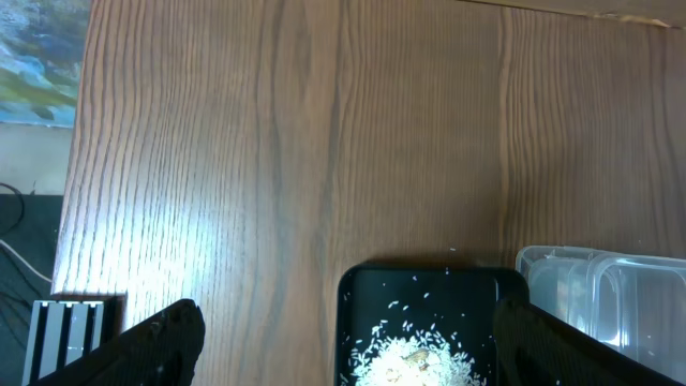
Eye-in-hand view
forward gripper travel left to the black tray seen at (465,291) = 21.7cm
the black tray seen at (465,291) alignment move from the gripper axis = Right 12.9cm; down 18.4cm
